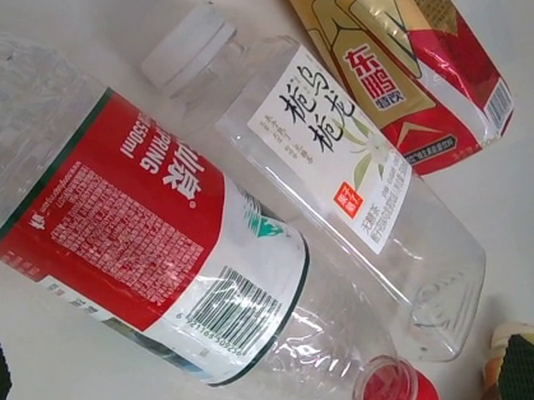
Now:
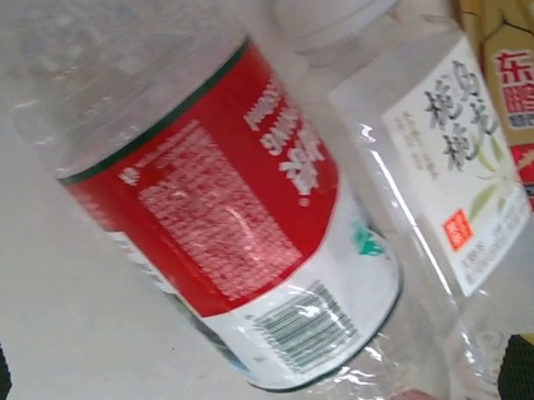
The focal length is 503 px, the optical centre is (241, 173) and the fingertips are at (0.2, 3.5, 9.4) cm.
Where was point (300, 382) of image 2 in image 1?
[246, 363]
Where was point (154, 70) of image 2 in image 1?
[33, 132]
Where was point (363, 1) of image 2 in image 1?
[205, 41]
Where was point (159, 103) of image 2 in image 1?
[44, 156]
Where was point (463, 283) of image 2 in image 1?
[370, 243]
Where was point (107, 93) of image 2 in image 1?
out of view
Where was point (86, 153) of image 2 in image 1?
out of view
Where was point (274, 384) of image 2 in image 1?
[226, 373]
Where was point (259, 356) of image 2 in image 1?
[202, 349]
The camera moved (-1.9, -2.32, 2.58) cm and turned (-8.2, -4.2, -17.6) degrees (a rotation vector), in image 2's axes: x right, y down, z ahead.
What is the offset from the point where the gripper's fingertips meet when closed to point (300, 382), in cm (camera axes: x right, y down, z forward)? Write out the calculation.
In image 1: (246, 363)
Lens distortion: small
Corrected for the turn = (246, 363) rotated by (8.2, 4.2, 17.6) degrees = (237, 284)
Disparity in y = 284 − 382 = -98 px
Pixels from centre = 284 − 173 = 111 px
Depth = (focal length × move down − pixels from centre × move ahead) / disparity = (503 × (-2.32) − 111 × 2.58) / (-98) = (-1166.96 − 286.38) / (-98) = -1453.34 / (-98) = 14.8 cm
Right of the camera = (x − centre x) × depth / focal length = (300 − 241) × 14.8 / 503 = 1.7 cm
Down from the camera = (y − centre y) × depth / focal length = (382 − 173) × 14.8 / 503 = 6.1 cm
Offset = (right, down, depth) − fingertips = (1.7, 6.1, 14.8) − (0.2, 3.5, 9.4) = (1.5, 2.6, 5.4) cm
Between the fingers? no
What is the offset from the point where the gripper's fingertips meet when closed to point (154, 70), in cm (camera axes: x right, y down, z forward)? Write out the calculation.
In image 1: (33, 132)
Lens distortion: small
Corrected for the turn = (33, 132) rotated by (8.2, 4.2, 17.6) degrees = (102, 5)
Disparity in y = 5 − 70 = -65 px
Pixels from centre = 5 − 173 = -168 px
Depth = (focal length × move down − pixels from centre × move ahead) / disparity = (503 × (-2.32) − (-168) × 2.58) / (-65) = (-1166.96 − (-433.44)) / (-65) = -733.52 / (-65) = 11.3 cm
Right of the camera = (x − centre x) × depth / focal length = (154 − 241) × 11.3 / 503 = -2.0 cm
Down from the camera = (y − centre y) × depth / focal length = (70 − 173) × 11.3 / 503 = -2.3 cm
Offset = (right, down, depth) − fingertips = (-2.0, -2.3, 11.3) − (0.2, 3.5, 9.4) = (-2.2, -5.8, 1.9) cm
Between the fingers? no
